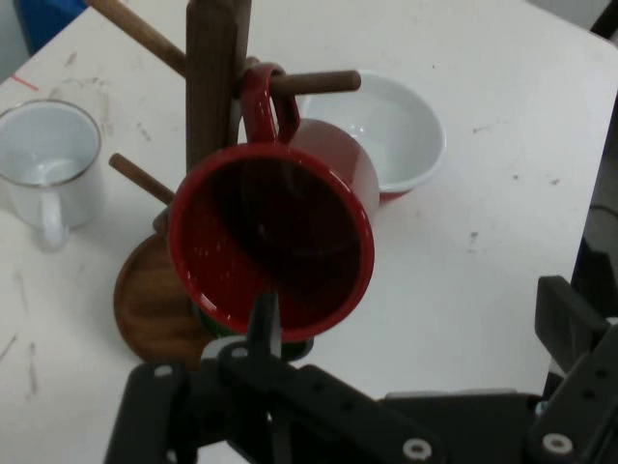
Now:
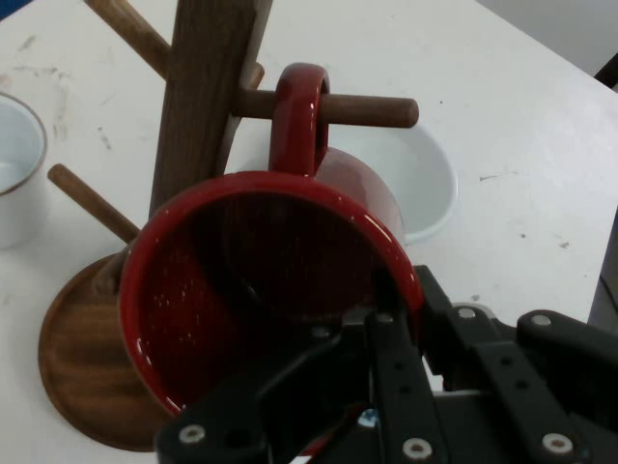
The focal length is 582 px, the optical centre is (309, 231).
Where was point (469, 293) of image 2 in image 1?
[468, 230]
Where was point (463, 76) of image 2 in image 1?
[453, 40]
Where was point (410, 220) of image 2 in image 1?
[403, 171]
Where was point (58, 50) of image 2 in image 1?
[96, 63]
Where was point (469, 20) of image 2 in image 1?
out of view
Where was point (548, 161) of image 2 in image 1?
[537, 109]
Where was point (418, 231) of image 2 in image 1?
[409, 179]
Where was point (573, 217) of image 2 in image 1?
[562, 157]
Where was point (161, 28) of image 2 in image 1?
[179, 32]
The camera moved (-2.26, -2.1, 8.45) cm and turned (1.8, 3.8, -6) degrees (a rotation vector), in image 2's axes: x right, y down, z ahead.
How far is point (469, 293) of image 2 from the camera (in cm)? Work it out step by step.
Match in image 1: (468, 230)
Lens distortion: small
Without the rotation = (468, 230) rotated by (-1.8, -3.8, 6) degrees = (426, 263)
Shift in x = 426 − 469 = -43 px
Pixels from centre = 426 − 309 = 117 px
Depth = (focal length × move right − pixels from centre × move ahead) / shift = (582 × (-2.26) − 117 × 8.45) / (-43) = (-1315.32 − 988.65) / (-43) = -2303.97 / (-43) = 53.6 cm
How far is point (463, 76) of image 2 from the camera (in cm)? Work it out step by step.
Match in image 1: (453, 40)
Lens distortion: small
Without the rotation = (453, 40) rotated by (-1.8, -3.8, 6) degrees = (429, 76)
Shift in x = 429 − 463 = -34 px
Pixels from centre = 429 − 309 = 120 px
Depth = (focal length × move right − pixels from centre × move ahead) / shift = (582 × (-2.26) − 120 × 8.45) / (-34) = (-1315.32 − 1014) / (-34) = -2329.32 / (-34) = 68.5 cm
